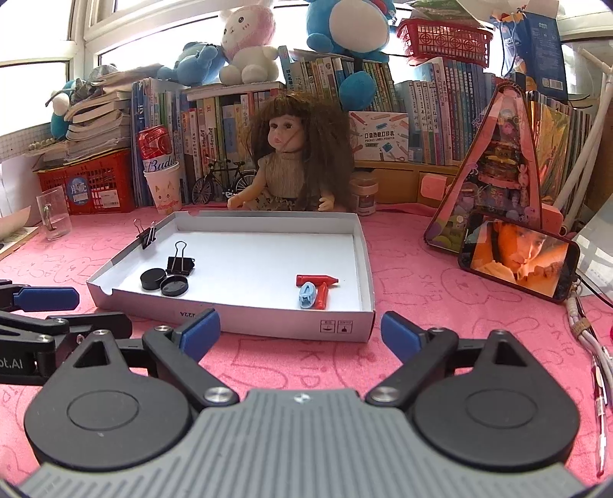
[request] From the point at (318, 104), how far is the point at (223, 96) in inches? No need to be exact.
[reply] They're about 9 inches apart.
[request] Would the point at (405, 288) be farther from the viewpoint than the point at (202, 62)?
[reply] No
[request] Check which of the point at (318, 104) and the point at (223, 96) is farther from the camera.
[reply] the point at (223, 96)
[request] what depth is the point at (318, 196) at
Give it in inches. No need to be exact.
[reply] Estimated at 18 inches.
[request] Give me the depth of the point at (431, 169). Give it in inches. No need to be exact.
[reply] 20 inches, roughly.
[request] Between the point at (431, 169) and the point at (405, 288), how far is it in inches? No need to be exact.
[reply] ~12 inches
